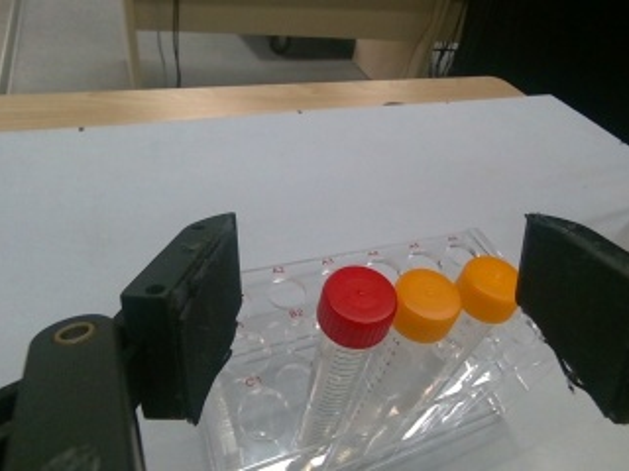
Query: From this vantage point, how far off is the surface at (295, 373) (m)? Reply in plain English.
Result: The camera's distance to the surface at (295, 373) comes out to 0.156 m.
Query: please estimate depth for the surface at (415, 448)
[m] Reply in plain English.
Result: The photo places the surface at (415, 448) at a depth of 0.211 m.
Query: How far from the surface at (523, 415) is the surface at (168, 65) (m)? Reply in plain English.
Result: The estimated distance from the surface at (523, 415) to the surface at (168, 65) is 1.982 m.
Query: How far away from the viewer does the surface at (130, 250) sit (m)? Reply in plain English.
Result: Relative to the camera, the surface at (130, 250) sits at a depth of 0.276 m.
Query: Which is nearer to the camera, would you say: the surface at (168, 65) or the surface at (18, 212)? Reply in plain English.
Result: Of the surface at (18, 212) and the surface at (168, 65), the one nearer the lens is the surface at (18, 212).
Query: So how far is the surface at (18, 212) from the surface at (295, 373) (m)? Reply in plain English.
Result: In the real scene, the surface at (18, 212) and the surface at (295, 373) are separated by 0.234 m, point to point.
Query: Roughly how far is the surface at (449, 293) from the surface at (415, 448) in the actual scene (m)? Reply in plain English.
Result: The distance of the surface at (449, 293) from the surface at (415, 448) is about 0.123 m.
